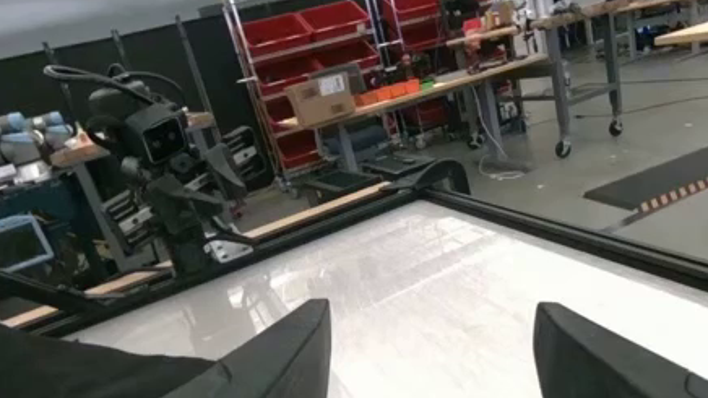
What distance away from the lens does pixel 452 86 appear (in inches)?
115.15

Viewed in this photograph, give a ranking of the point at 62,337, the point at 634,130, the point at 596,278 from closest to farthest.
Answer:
1. the point at 596,278
2. the point at 62,337
3. the point at 634,130

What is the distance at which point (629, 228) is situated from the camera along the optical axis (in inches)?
82.89

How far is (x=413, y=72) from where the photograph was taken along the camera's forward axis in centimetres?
350.4

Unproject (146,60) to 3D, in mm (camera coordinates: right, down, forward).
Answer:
(-1379, -919, 3650)

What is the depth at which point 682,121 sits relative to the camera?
3.220 meters

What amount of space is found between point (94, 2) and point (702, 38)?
3.883 meters

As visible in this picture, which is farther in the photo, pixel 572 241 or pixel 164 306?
pixel 164 306

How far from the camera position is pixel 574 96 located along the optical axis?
3.381 m

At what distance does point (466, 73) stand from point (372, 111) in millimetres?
741

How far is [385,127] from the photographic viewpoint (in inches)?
138.11

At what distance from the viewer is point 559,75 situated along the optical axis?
3.272 metres

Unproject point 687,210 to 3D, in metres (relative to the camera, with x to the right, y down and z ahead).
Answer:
(1.394, 0.047, 2.098)

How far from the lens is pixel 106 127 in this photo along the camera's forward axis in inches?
23.45

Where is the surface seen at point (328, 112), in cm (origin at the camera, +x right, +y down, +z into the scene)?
(-13.0, -46.4, 290.2)

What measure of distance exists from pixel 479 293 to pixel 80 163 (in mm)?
2452

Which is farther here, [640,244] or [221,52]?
[221,52]

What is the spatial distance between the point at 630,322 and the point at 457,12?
347.7cm

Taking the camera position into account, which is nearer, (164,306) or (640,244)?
(640,244)

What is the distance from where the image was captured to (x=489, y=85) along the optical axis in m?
3.384

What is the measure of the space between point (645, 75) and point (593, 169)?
2.596 metres

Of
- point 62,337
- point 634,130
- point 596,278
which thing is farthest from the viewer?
point 634,130

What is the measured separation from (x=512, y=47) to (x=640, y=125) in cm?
99.8
